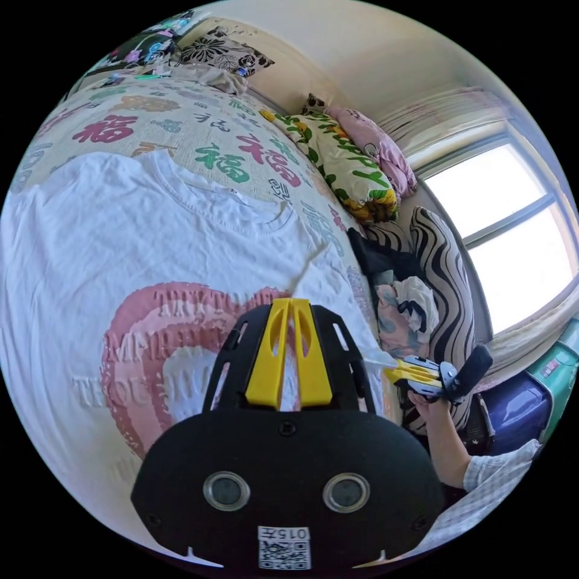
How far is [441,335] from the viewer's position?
1.406 ft

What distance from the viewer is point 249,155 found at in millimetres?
298

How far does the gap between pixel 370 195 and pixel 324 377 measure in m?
0.831

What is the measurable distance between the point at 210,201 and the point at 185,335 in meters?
0.164

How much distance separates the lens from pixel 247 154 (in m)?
0.291

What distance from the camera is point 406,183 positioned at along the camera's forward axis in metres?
0.790

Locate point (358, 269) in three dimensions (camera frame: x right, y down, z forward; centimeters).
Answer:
(20.3, -7.9, 50.3)

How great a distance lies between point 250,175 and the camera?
266mm

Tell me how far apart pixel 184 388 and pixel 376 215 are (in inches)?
43.86

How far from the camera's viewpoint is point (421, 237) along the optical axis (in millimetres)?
622

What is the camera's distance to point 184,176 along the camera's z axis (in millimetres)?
161

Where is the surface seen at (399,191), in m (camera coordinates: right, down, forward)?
(0.650, -0.635, 0.799)

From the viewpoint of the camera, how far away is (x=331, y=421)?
47 millimetres

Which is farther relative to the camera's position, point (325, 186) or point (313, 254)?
point (325, 186)

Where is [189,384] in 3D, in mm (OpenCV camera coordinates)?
(-80, 68, 104)

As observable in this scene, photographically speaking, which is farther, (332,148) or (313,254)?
(332,148)

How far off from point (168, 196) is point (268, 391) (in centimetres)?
21.5

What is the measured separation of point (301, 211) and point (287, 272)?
194 millimetres

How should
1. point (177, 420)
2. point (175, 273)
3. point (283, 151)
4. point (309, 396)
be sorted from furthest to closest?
point (283, 151)
point (175, 273)
point (177, 420)
point (309, 396)

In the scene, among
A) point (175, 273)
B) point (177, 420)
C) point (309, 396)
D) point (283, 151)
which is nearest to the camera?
point (309, 396)

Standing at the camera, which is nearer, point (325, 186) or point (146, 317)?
point (146, 317)

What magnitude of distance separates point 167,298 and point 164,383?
6.8cm

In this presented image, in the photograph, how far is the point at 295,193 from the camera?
36.8 cm
